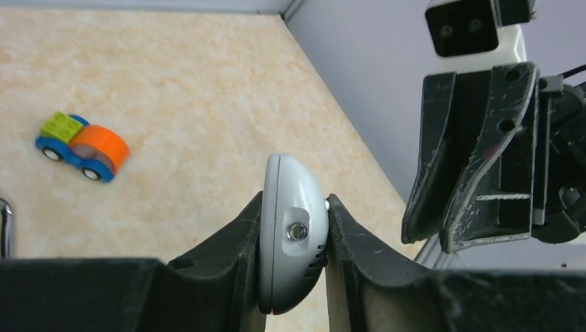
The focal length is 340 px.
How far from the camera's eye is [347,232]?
0.337ft

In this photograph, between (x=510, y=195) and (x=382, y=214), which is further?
(x=382, y=214)

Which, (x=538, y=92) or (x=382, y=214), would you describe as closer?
(x=538, y=92)

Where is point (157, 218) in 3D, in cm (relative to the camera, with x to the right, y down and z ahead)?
(-18.5, 7.2, 46.1)

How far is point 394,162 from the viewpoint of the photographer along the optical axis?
87.6cm

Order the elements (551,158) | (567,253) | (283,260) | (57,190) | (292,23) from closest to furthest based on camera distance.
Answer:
(283,260) < (551,158) < (57,190) < (567,253) < (292,23)

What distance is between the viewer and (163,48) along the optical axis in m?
0.603

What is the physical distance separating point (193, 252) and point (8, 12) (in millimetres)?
580

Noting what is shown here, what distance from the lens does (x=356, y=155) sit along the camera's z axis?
819mm

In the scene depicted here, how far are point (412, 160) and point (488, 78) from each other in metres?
0.687

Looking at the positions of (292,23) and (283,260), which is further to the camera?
(292,23)

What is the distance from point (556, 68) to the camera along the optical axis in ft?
2.077

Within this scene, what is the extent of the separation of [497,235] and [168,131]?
1.561 ft

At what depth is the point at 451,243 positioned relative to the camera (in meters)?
0.150

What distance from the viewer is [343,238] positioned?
0.322 feet

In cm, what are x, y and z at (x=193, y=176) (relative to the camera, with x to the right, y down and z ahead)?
(-15.4, 1.7, 52.4)

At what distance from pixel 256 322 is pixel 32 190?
413 millimetres

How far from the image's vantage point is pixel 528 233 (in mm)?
189

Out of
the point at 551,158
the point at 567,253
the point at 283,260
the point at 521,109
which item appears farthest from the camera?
the point at 567,253

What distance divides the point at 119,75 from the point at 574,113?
1.858 feet

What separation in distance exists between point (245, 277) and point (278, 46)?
0.831 meters

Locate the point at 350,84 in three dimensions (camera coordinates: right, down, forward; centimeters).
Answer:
(15.6, -22.4, 91.4)

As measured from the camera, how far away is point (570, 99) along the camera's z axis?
241 mm
